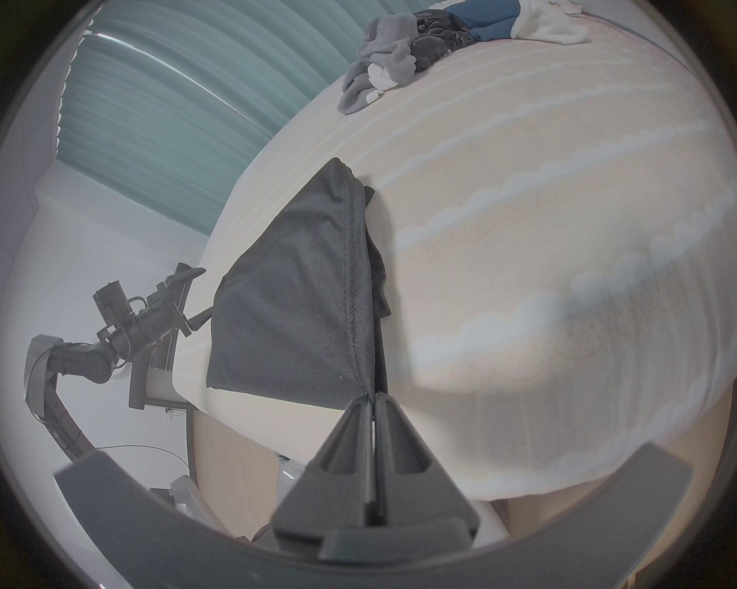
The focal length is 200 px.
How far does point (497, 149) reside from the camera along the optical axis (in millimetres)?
109

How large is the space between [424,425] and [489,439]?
1.28 inches

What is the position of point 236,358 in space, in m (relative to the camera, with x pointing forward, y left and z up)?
(0.189, 0.146, -0.070)

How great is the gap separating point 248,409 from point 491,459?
230 mm

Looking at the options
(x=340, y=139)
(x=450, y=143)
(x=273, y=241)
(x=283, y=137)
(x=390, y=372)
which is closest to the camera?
(x=390, y=372)

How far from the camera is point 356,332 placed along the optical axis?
112mm

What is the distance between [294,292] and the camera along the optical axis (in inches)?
6.19

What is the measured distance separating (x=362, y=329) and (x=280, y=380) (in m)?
0.090

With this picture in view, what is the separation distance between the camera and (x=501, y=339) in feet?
0.264

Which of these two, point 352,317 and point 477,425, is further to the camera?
point 352,317

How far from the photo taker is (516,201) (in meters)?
0.093

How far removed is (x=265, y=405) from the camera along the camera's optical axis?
16.5cm

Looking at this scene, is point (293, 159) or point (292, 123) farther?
point (292, 123)

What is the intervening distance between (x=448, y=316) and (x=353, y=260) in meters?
0.068

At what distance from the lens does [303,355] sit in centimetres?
13.6

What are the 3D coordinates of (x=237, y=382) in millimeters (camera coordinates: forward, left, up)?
(179, 141, -94)

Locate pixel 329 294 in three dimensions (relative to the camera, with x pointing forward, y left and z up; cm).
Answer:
(13.5, 2.7, 0.1)

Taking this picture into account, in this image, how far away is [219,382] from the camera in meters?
0.204

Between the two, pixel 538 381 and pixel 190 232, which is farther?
pixel 190 232

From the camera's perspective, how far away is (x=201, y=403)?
0.989 ft

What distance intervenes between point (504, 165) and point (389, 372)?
0.153 m

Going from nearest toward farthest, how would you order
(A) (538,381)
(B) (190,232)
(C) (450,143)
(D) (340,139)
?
1. (A) (538,381)
2. (C) (450,143)
3. (D) (340,139)
4. (B) (190,232)

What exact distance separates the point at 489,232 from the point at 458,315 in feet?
0.166
